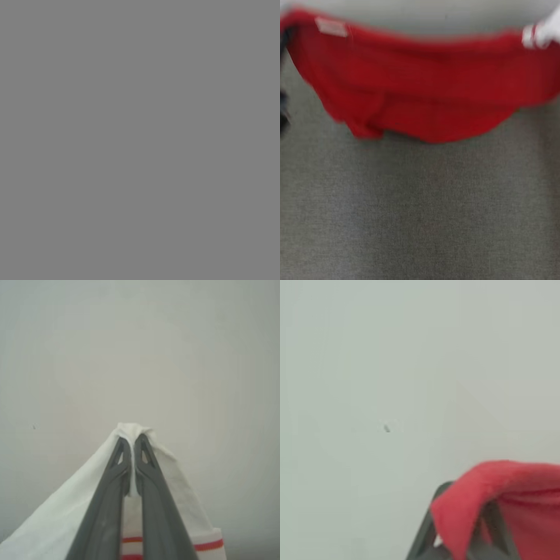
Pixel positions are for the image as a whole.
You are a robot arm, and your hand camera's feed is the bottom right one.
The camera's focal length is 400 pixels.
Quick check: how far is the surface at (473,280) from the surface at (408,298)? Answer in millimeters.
79 millimeters.
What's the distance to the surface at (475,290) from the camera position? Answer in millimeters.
478 millimeters.
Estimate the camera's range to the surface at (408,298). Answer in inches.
18.2 inches.
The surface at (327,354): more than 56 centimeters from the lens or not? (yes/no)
No.
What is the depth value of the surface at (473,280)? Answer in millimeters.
478 millimeters.
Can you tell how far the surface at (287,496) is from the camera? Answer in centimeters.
42.9 centimeters.
